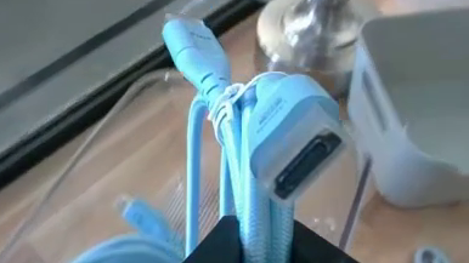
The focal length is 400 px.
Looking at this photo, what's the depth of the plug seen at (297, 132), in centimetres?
8.4
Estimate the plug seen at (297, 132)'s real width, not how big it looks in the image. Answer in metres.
0.023
